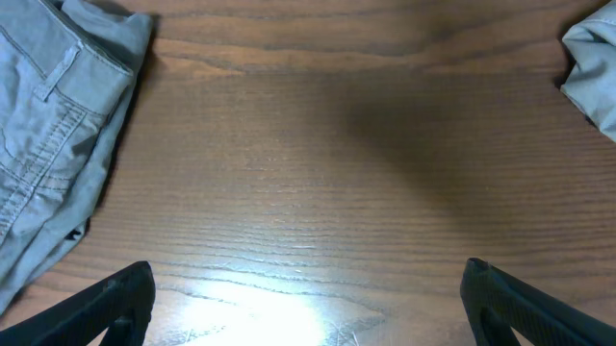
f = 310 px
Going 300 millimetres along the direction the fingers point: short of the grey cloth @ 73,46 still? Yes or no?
no
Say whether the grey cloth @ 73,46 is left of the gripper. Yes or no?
yes
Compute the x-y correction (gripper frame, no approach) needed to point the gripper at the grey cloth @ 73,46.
left by 168 millimetres; up by 61 millimetres
